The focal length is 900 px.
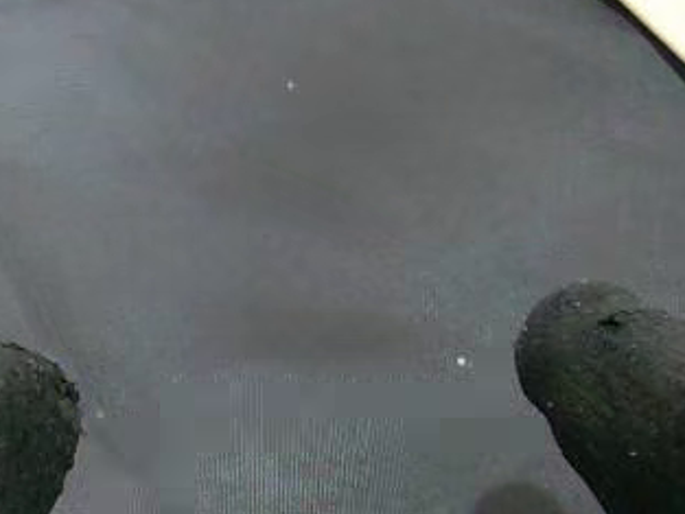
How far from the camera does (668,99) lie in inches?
8.28

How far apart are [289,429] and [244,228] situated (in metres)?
0.04

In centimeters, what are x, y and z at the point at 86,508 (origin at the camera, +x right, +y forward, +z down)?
(-3.8, 12.9, 3.7)

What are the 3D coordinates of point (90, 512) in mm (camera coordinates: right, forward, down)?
(-37, 128, 38)

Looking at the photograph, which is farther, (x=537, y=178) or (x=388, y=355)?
(x=537, y=178)

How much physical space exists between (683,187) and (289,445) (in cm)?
10.3

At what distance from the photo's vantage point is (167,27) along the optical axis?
0.687 feet

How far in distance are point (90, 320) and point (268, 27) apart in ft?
0.32

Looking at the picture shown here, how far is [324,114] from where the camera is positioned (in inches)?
7.69

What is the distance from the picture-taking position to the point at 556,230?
178 mm

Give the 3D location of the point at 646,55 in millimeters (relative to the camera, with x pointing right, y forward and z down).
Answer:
(73, 222, -48)

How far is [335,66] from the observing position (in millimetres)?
207

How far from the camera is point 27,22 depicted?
204 millimetres

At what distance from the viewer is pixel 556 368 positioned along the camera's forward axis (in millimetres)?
96

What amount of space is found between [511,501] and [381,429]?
22 millimetres

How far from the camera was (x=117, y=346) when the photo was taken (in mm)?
146

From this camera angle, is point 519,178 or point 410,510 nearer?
point 410,510

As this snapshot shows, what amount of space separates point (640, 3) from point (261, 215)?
0.12 m

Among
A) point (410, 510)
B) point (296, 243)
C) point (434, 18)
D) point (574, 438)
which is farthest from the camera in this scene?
point (434, 18)

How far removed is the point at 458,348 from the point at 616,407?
7.1 cm

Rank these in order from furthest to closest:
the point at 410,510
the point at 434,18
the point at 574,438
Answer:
the point at 434,18 → the point at 410,510 → the point at 574,438

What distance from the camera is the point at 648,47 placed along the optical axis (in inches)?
8.86
